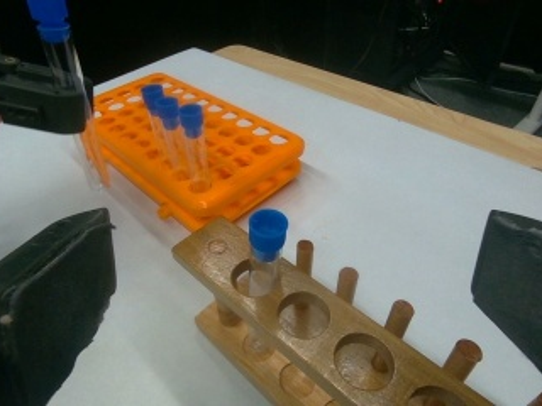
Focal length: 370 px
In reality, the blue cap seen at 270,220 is 14 millimeters wide.
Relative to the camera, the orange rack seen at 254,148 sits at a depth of 324 millimeters.
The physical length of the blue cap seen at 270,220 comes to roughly 21 millimeters.
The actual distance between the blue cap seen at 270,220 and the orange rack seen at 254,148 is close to 180 millimeters.
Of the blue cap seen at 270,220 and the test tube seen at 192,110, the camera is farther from the test tube.
